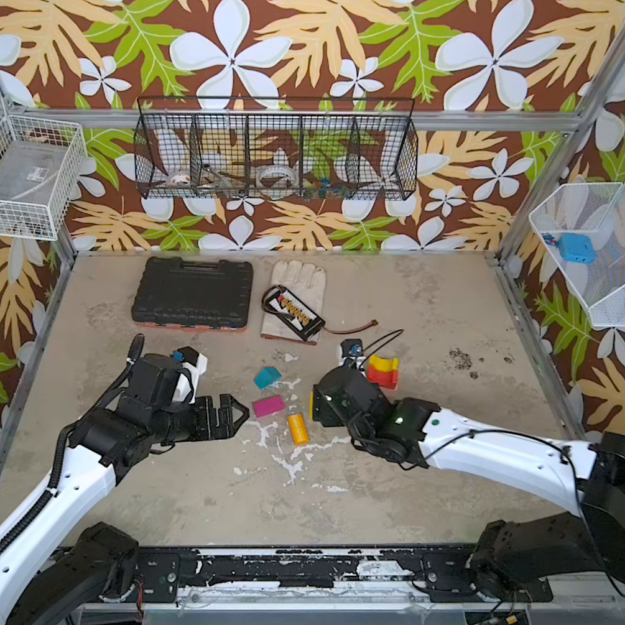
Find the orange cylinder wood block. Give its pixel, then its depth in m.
(300, 433), 0.902 m
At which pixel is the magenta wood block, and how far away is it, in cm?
(263, 407), 95.8 cm
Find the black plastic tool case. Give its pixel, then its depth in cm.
(170, 292), 109.4 cm
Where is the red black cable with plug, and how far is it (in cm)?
(374, 322), 108.3 cm
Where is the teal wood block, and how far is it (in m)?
(263, 379), 0.977 m
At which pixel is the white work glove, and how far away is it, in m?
(306, 282), 1.151 m
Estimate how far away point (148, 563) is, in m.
0.770
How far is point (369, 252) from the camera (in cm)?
127.2
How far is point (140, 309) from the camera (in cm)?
104.5
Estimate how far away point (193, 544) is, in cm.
78.7
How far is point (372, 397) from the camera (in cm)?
64.4
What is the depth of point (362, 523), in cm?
81.6
